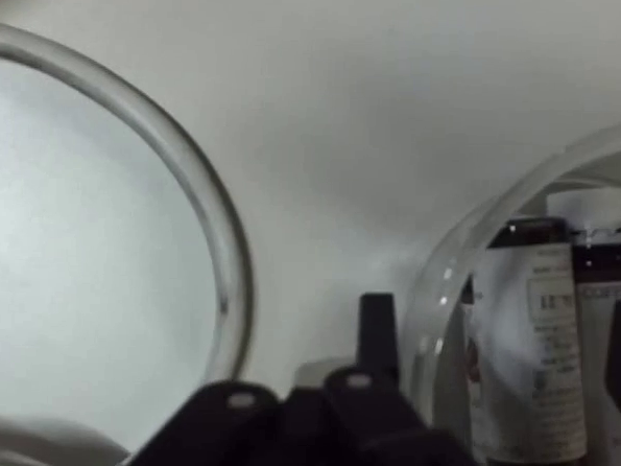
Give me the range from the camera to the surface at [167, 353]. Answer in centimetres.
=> approx. 21.3 centimetres
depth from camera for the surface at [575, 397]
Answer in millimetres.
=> approx. 173 millimetres
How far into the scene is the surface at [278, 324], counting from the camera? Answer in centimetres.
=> approx. 21.5 centimetres
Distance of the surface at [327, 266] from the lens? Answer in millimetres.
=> approx. 215 millimetres
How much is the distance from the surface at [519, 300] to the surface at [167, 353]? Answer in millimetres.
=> approx. 97 millimetres
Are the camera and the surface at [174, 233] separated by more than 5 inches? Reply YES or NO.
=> YES
